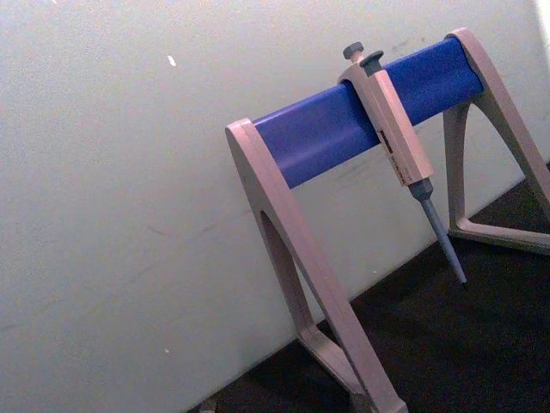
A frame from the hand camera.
For the spot at pixel (189, 27) versus the spot at pixel (191, 366), closer to the camera is the spot at pixel (189, 27).
The distance from the camera to the spot at pixel (229, 72) is 0.361 meters.
A string stretched from the spot at pixel (504, 357) to the spot at pixel (189, 27) would measure 0.400 meters.
The direct distance between the spot at pixel (148, 330) and the spot at pixel (235, 365) works out to 0.116 meters.
The range from the camera to the spot at pixel (91, 390) is 0.367 meters.
The distance from the camera to the spot at pixel (504, 357) is 0.250 meters.
From the lens, the spot at pixel (235, 365) is about 0.416 meters away.
